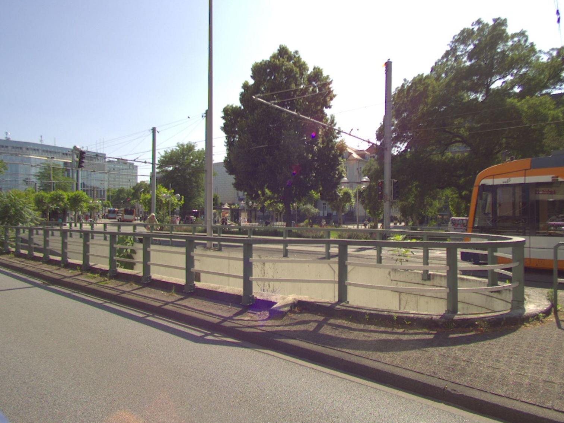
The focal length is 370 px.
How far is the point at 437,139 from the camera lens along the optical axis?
3320 cm

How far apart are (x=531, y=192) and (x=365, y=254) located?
770 cm

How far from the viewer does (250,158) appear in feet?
92.3

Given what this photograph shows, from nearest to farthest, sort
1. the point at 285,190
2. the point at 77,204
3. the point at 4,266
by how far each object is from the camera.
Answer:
the point at 4,266, the point at 285,190, the point at 77,204

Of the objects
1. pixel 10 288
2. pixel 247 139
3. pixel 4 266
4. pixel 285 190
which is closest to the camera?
pixel 10 288

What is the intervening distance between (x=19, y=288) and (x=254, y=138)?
2213 centimetres

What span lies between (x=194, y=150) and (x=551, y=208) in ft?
221

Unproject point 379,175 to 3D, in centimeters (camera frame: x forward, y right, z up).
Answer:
(3783, 979, 357)

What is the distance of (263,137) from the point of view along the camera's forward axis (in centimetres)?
2839

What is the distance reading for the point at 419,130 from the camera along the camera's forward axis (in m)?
37.4

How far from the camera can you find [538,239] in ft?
34.4

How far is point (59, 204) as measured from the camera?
51.3m

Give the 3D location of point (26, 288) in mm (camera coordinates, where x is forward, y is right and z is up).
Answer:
(8480, -5970, -1757)

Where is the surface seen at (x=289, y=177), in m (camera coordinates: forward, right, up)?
(26.58, 0.49, 2.38)

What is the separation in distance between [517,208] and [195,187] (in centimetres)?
6632

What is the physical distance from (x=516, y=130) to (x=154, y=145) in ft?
101

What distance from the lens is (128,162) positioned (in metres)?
25.0

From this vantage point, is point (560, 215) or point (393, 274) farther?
point (560, 215)

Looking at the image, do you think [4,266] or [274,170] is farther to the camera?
[274,170]

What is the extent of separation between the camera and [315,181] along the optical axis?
29625 millimetres

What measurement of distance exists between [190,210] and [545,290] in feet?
208

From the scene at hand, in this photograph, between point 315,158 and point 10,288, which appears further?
point 315,158

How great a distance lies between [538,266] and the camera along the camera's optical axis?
1048 cm
